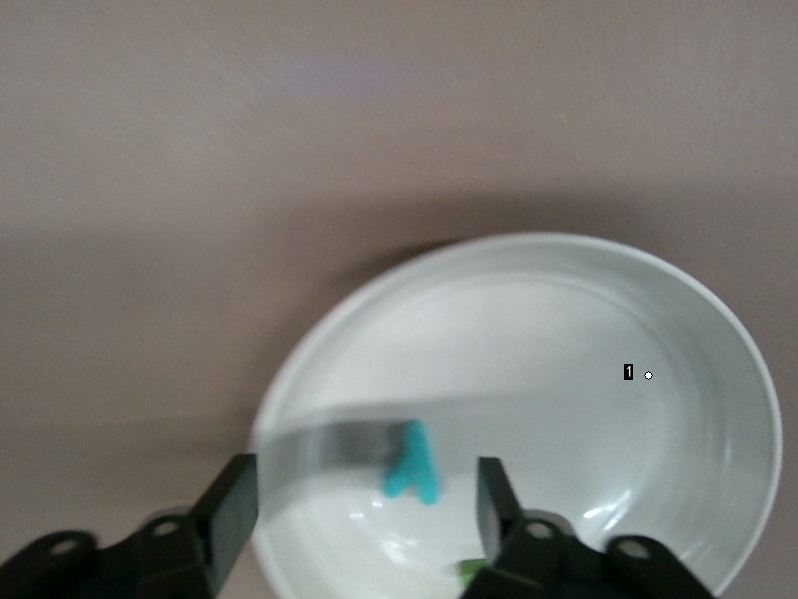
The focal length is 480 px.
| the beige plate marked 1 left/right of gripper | Right |
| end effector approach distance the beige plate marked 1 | 1.0 in |
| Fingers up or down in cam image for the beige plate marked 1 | Up |
